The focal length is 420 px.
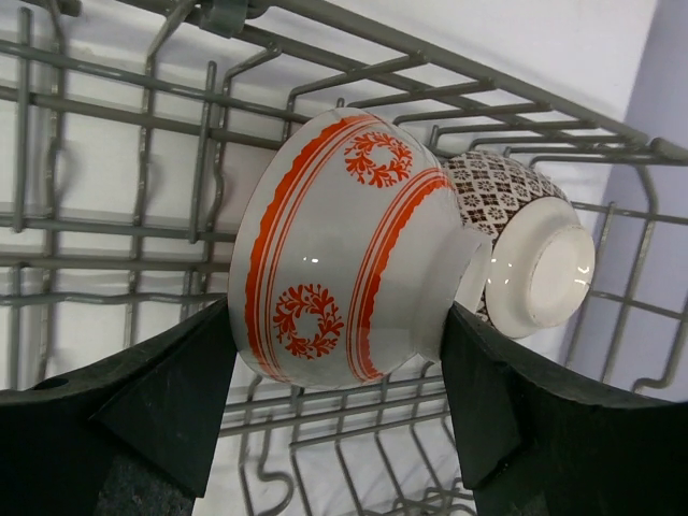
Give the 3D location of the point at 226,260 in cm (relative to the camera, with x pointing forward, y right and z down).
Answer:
(19.2, -5.7, 0.2)

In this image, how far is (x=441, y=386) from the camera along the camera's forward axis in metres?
0.288

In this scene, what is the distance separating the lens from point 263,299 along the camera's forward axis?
124mm

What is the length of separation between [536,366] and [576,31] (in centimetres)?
27.7

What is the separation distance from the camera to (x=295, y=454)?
0.237 meters

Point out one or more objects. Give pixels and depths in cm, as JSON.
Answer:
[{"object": "orange-white patterned bowl", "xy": [344, 246], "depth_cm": 12.1}, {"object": "grey patterned bowl", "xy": [516, 232], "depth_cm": 19.6}]

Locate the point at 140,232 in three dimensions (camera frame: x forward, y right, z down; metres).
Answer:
(0.168, -0.084, -0.009)

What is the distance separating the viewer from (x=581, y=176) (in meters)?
0.314

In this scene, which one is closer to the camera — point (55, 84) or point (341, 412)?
point (55, 84)

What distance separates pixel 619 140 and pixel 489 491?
16.1 centimetres

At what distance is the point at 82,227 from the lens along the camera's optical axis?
157 millimetres

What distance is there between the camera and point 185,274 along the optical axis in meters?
0.183

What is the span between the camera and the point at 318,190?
123 mm

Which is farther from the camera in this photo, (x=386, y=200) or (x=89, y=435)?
(x=386, y=200)

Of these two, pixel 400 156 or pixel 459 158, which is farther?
pixel 459 158

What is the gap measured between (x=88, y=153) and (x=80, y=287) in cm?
5.2

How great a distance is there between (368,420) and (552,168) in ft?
0.691

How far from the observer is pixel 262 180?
0.416 feet
